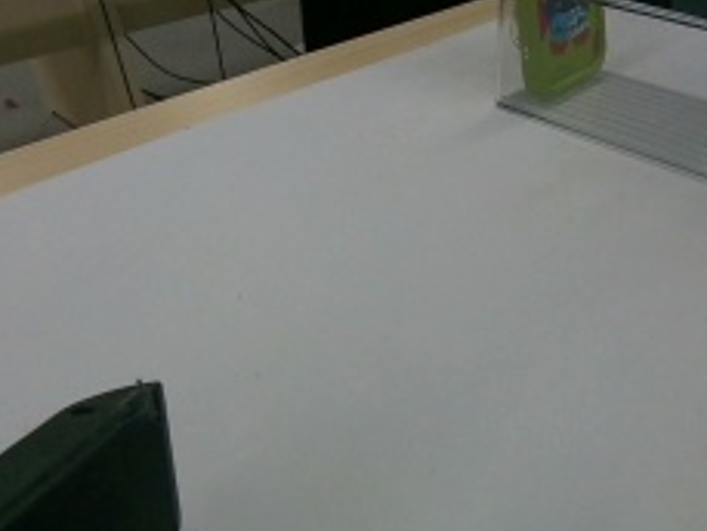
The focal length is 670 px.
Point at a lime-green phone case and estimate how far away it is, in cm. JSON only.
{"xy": [557, 50], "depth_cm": 38.4}
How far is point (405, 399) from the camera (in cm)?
23.7
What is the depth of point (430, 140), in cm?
38.3
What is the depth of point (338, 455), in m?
0.22
